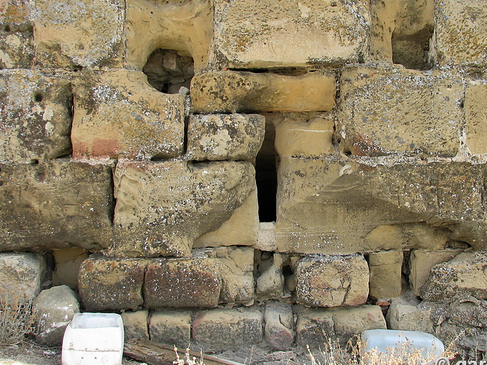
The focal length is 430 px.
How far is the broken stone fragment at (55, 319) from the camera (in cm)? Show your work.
Endpoints: (55, 286), (55, 345)
Actual size ≈ 34.2 cm
Size in the image = 345 - 286 = 59 px
Distance from the camera = focal length * actual size / size in the image = 430 * 34.2 / 59 = 249.3 cm
